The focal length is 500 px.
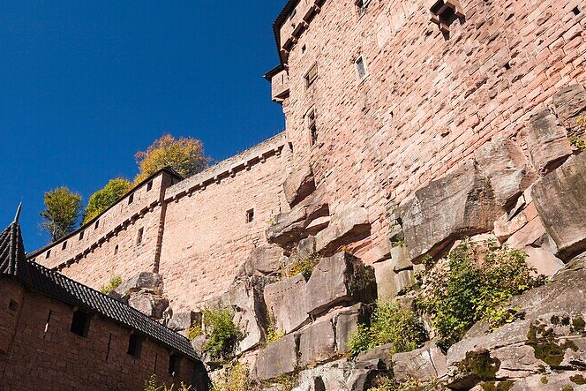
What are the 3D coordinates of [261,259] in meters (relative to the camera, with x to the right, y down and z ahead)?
(-1.05, 2.09, 16.18)

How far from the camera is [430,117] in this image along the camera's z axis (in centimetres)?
1210

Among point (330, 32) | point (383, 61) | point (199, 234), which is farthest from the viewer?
point (199, 234)

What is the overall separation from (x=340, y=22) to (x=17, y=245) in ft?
40.9

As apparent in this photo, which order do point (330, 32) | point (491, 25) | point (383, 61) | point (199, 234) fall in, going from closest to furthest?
point (491, 25), point (383, 61), point (330, 32), point (199, 234)

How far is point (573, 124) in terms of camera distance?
28.5ft

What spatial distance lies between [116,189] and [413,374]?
119 feet

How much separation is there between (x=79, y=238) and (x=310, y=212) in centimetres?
2206

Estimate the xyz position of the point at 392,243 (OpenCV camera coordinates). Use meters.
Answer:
(2.19, 1.06, 11.32)

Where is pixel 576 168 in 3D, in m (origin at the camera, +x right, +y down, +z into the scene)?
(4.22, -0.42, 7.78)

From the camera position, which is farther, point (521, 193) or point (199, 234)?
point (199, 234)

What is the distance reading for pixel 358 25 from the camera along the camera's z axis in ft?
52.7

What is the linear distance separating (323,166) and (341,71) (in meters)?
3.27

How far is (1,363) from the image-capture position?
37.2 feet

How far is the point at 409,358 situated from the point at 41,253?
32.2 meters

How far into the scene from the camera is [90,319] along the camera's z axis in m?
14.0

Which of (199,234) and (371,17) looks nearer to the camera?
(371,17)

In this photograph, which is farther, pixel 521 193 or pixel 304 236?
pixel 304 236

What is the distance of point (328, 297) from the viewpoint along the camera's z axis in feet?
36.7

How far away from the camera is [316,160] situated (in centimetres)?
1608

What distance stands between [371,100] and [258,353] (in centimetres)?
768

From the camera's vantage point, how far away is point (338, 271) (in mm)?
11281

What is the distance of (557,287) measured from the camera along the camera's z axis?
21.9 feet
